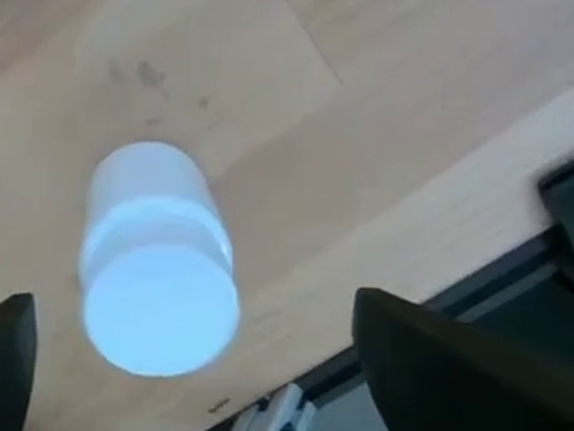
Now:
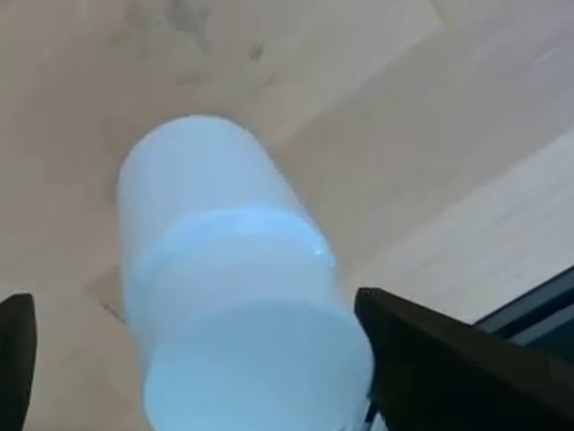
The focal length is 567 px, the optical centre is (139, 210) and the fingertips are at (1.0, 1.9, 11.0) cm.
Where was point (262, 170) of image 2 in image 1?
[193, 184]
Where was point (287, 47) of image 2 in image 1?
[226, 100]
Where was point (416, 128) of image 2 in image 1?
[323, 165]
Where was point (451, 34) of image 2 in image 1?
[346, 94]
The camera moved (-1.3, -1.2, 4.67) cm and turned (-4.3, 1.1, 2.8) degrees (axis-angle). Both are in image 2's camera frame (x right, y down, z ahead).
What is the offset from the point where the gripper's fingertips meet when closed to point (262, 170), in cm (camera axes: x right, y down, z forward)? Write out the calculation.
Same point in image 1: (193, 184)
Lens distortion: small
With the camera's turn undone = (193, 184) rotated by (4.3, -1.1, -2.8) degrees = (180, 139)
Parallax in x = 180 - 262 = -82 px
Pixels from centre = 180 - 139 = 41 px
Depth = (focal length * move right - pixels from centre * move ahead) / parallax = (567 * (-1.3) - 41 * 4.67) / (-82) = (-737.1 - 191.47) / (-82) = -928.57 / (-82) = 11.3 cm
Right of the camera = (x - centre x) * depth / focal length = (262 - 139) * 11.3 / 567 = 2.5 cm
Down from the camera = (y - centre y) * depth / focal length = (170 - 210) * 11.3 / 567 = -0.8 cm
Offset = (right, down, depth) - fingertips = (2.5, -0.8, 11.3) - (1.0, 1.9, 11.0) = (1.5, -2.7, 0.3) cm
Between the fingers? no
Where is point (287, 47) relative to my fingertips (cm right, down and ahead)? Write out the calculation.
Same point in image 1: (226, 100)
Lens distortion: small
With the camera's turn undone = (226, 100) rotated by (4.3, -1.1, -2.8) degrees = (210, 52)
Parallax in x = 210 - 287 = -77 px
Pixels from centre = 210 - 139 = 71 px
Depth = (focal length * move right - pixels from centre * move ahead) / parallax = (567 * (-1.3) - 71 * 4.67) / (-77) = (-737.1 - 331.57) / (-77) = -1068.67 / (-77) = 13.9 cm
Right of the camera = (x - centre x) * depth / focal length = (287 - 139) * 13.9 / 567 = 3.6 cm
Down from the camera = (y - centre y) * depth / focal length = (47 - 210) * 13.9 / 567 = -4.0 cm
Offset = (right, down, depth) - fingertips = (3.6, -4.0, 13.9) - (1.0, 1.9, 11.0) = (2.6, -5.9, 2.9) cm
Between the fingers? no
